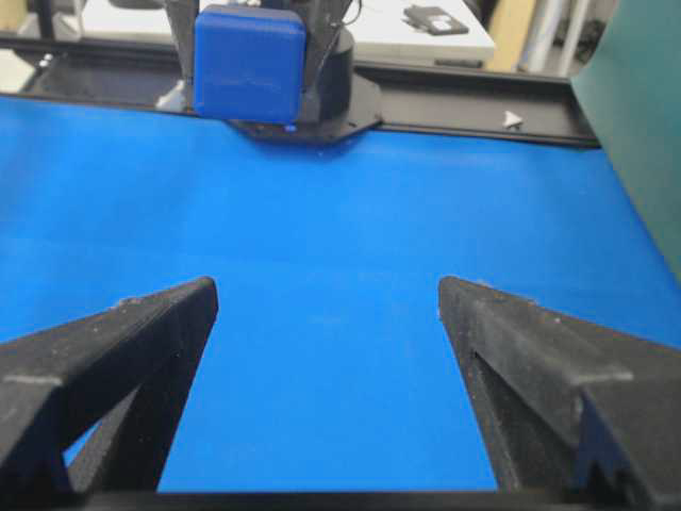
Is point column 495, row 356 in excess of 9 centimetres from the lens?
yes
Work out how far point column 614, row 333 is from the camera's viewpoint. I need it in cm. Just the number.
10.8
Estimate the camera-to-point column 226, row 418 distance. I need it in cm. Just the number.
46.7
